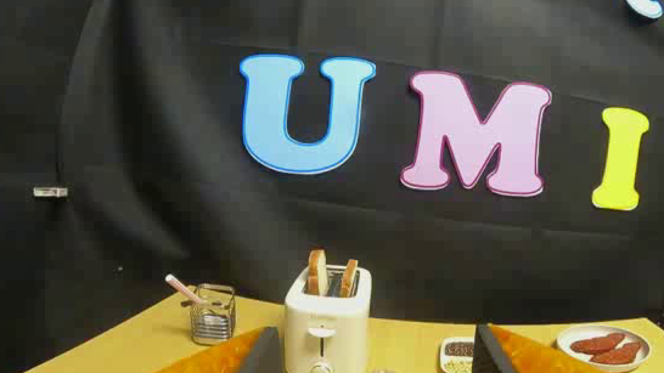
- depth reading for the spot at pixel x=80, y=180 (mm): 899
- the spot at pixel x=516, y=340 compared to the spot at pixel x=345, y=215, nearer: spot at pixel x=516, y=340
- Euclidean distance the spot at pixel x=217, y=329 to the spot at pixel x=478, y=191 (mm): 645
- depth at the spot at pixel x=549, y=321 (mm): 871
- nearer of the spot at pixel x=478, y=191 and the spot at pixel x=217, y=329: spot at pixel x=217, y=329
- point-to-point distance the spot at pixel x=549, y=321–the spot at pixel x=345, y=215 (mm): 620
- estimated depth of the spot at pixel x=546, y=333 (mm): 703
